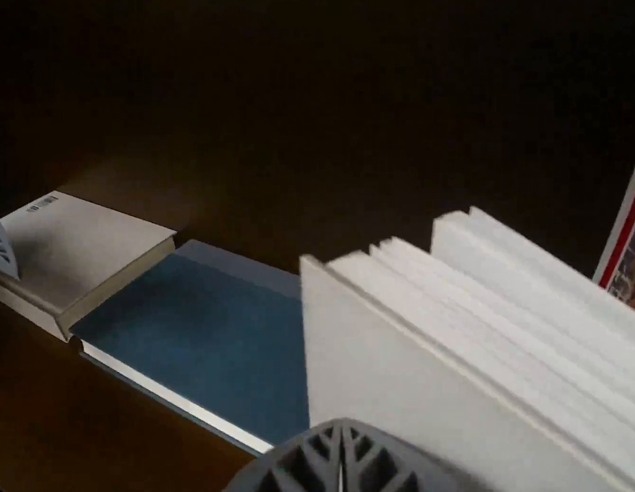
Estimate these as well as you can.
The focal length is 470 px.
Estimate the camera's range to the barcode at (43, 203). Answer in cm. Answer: 58.0
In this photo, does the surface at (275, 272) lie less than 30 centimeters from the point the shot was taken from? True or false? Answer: False.
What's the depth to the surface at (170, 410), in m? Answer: 0.350
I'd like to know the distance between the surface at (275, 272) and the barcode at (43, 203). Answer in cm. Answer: 35.0
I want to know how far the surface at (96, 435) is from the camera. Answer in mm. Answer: 333
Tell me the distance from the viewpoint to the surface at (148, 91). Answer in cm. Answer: 41.9
